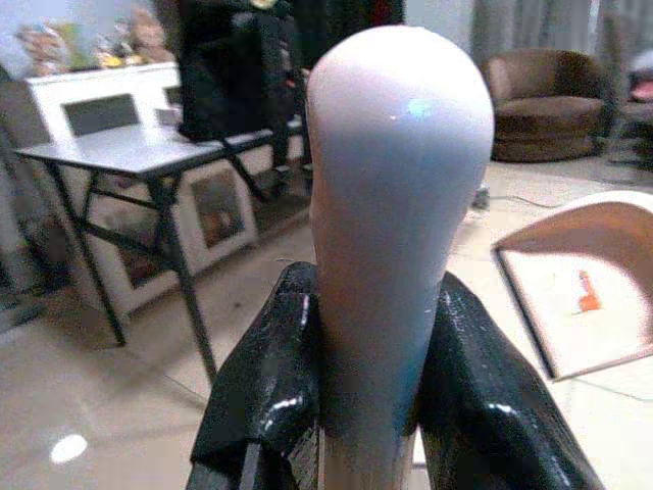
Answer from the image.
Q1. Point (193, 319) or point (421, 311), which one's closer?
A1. Point (421, 311)

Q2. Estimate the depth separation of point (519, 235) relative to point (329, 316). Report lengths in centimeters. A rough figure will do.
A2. 56 centimeters

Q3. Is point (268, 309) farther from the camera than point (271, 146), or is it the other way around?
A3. Point (271, 146)

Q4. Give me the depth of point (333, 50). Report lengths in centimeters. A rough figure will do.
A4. 7 centimeters

